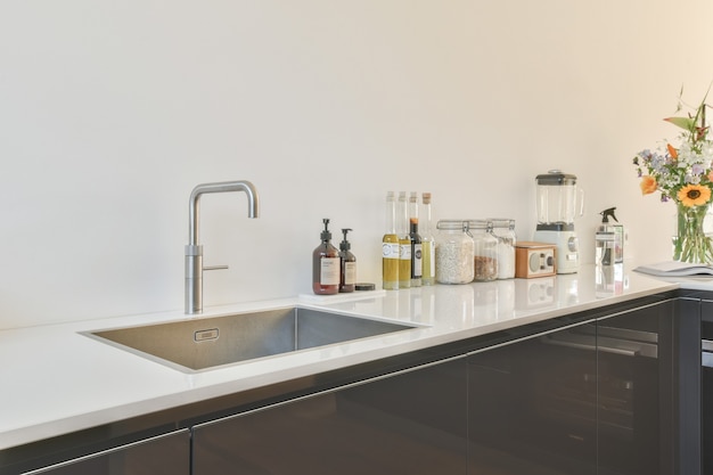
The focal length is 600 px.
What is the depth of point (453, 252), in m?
2.008
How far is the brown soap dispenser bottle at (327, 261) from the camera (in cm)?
162.5
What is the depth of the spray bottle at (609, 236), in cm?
282.4
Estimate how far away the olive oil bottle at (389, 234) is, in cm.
183.0
